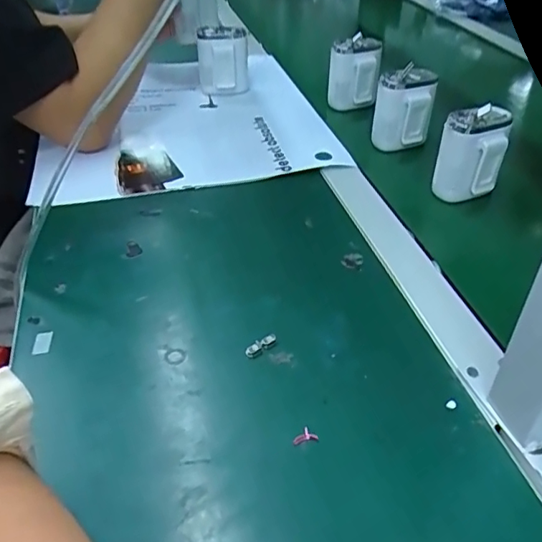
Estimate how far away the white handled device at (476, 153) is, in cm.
51.9
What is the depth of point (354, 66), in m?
0.671
